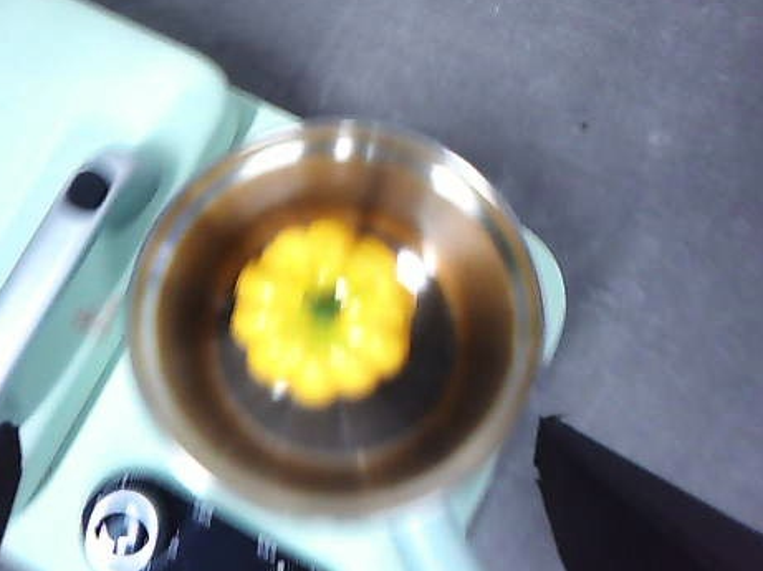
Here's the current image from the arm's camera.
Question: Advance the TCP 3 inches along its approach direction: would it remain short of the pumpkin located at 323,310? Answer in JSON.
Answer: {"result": true}

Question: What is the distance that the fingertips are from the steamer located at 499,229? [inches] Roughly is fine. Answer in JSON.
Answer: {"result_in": 7}

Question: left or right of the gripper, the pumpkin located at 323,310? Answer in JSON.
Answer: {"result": "right"}

